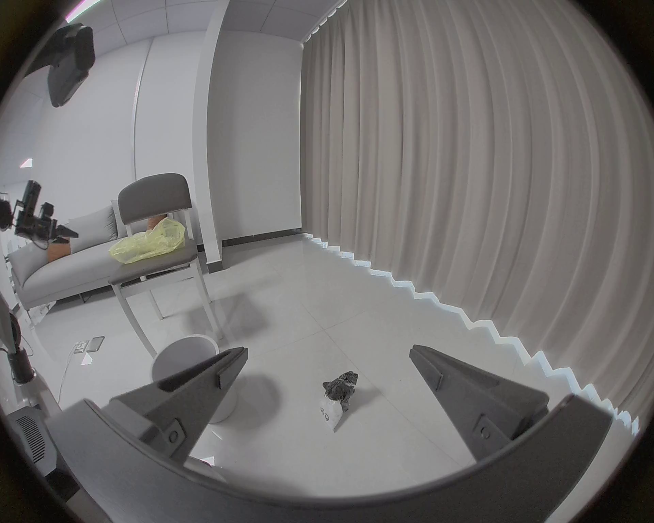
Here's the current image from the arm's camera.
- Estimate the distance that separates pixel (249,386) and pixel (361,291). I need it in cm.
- around 84.7 cm
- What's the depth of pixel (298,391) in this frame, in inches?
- around 21.5 in
